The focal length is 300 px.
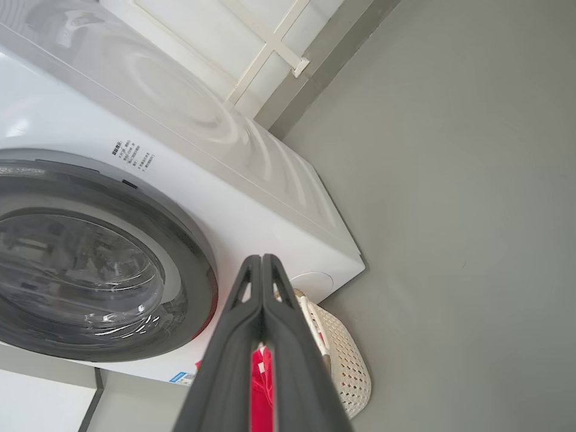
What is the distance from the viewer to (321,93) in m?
1.195

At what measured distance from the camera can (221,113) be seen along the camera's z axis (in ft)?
2.191

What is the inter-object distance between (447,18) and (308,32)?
61.0 centimetres

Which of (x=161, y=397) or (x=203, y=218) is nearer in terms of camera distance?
(x=203, y=218)

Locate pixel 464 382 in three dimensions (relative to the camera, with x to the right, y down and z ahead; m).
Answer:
(0.239, 0.227, 0.410)

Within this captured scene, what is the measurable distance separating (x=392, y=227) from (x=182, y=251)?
1.389 feet

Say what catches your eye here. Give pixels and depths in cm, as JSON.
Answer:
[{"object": "grey-brown skirting strip", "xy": [315, 68], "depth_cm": 115.0}]

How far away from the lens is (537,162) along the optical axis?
1.600 feet

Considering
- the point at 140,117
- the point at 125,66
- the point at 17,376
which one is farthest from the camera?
the point at 17,376

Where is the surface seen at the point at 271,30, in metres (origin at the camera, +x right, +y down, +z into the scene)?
(-0.067, -0.700, 1.169)

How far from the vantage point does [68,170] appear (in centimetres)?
33.8

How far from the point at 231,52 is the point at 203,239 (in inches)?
39.85

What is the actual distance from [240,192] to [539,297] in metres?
0.417

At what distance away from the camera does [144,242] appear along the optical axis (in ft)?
1.397

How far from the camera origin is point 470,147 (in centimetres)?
58.8

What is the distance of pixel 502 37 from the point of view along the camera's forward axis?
2.136ft

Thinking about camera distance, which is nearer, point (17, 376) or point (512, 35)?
point (512, 35)

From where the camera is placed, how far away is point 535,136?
1.663 ft
